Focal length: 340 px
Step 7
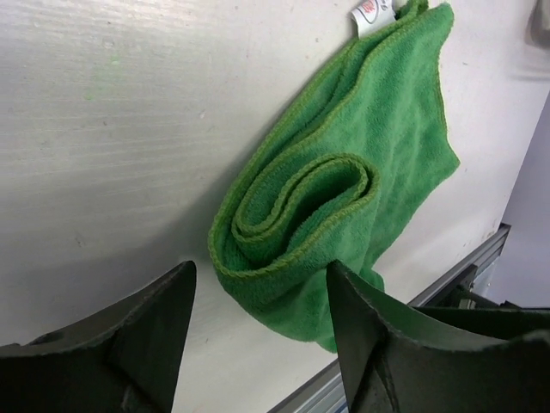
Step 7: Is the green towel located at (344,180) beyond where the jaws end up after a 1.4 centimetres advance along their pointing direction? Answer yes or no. yes
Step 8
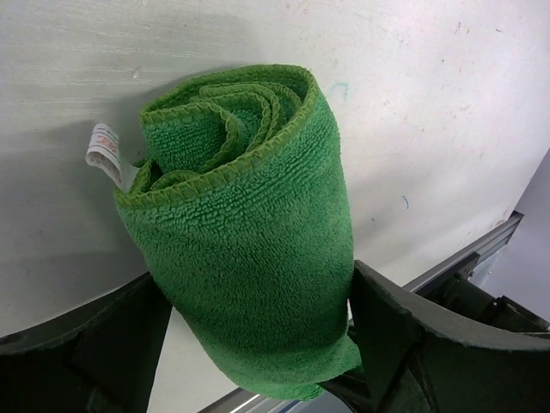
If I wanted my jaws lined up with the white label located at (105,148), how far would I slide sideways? 4.2 centimetres to the left
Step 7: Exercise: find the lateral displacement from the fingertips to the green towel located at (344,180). 3.8 centimetres to the right
